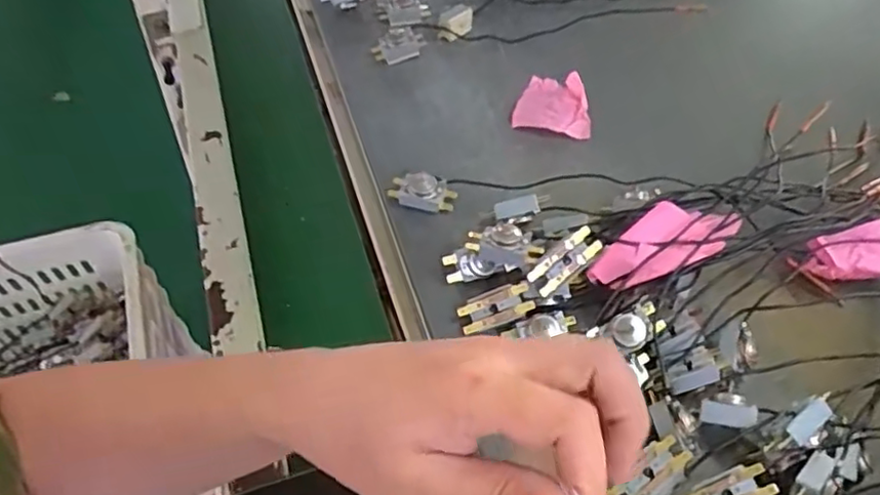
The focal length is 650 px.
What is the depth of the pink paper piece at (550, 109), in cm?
67.9
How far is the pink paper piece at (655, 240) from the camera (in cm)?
51.4
